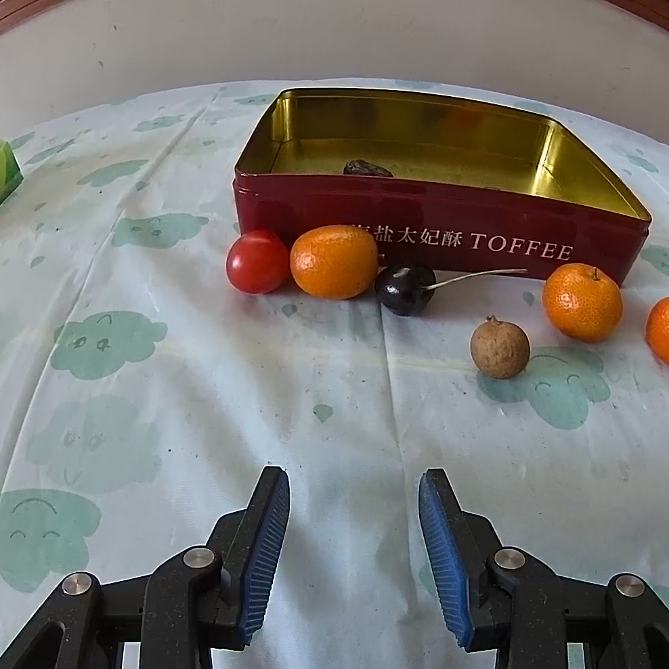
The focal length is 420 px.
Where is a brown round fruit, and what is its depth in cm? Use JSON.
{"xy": [498, 344], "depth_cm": 15.8}
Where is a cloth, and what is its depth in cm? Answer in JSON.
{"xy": [28, 412], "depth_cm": 14.9}
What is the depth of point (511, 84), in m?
0.54
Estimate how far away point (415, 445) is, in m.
0.15
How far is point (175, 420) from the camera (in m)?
0.15
